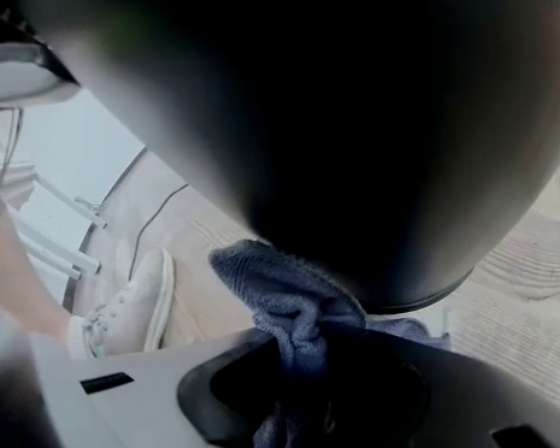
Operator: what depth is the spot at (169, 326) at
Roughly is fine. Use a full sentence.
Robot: The spot at (169, 326) appears at a camera distance of 25 cm.
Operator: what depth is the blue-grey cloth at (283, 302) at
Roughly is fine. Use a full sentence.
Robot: The blue-grey cloth at (283, 302) appears at a camera distance of 9 cm.
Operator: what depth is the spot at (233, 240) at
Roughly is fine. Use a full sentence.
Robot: The spot at (233, 240) appears at a camera distance of 27 cm.
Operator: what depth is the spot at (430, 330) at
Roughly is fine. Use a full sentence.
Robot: The spot at (430, 330) appears at a camera distance of 10 cm.
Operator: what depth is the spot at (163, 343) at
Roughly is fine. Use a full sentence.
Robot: The spot at (163, 343) appears at a camera distance of 23 cm.
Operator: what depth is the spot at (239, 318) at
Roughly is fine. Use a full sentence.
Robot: The spot at (239, 318) appears at a camera distance of 20 cm.
